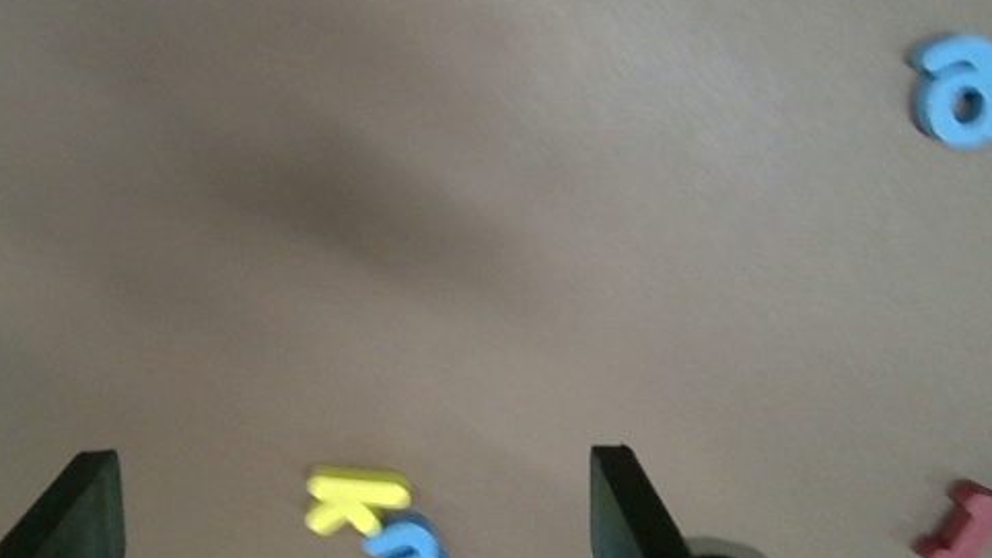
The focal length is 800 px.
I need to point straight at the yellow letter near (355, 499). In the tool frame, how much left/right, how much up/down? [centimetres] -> left by 0.7, then down by 6.7
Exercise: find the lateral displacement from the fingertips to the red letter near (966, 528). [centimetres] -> right by 20.0
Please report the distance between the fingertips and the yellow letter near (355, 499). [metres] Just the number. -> 0.125
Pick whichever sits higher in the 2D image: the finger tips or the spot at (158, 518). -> the finger tips
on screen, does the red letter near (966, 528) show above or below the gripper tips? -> below
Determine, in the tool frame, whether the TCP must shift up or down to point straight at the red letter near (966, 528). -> down
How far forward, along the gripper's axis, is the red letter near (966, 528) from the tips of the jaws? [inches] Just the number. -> 3.7
